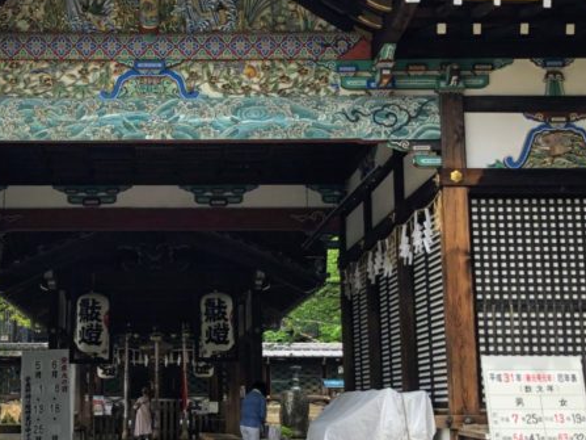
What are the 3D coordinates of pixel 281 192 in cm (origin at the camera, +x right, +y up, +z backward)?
(-19, 42, -1587)

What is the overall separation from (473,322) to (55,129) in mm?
4055

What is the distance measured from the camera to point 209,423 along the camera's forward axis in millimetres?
25779

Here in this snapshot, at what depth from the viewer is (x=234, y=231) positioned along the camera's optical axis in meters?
16.1

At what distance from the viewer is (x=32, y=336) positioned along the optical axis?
35181mm

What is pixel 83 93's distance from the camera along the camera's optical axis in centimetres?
926

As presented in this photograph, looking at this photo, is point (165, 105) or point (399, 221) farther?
point (399, 221)

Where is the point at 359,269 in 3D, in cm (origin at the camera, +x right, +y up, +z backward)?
(88, -67, -1420)

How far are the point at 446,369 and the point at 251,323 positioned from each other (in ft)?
42.5

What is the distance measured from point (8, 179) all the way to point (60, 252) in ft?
10.7

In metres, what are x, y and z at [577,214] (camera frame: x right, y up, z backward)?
(2.49, 0.05, -9.57)

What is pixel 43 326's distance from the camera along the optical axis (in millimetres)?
23804

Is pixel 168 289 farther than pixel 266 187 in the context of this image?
Yes

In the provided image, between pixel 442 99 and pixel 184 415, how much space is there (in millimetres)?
18855

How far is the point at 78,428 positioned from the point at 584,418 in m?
14.7

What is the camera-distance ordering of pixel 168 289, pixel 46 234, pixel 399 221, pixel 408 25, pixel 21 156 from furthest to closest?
pixel 168 289 > pixel 46 234 > pixel 21 156 > pixel 399 221 > pixel 408 25

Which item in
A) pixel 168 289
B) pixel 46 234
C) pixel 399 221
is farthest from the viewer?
pixel 168 289

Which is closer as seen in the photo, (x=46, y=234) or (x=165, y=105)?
(x=165, y=105)

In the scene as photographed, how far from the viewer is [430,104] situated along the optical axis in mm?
9525

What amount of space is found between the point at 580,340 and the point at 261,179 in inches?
258

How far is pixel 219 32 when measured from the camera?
31.2ft

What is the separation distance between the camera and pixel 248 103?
9.42m

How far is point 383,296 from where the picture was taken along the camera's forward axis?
13.0 meters
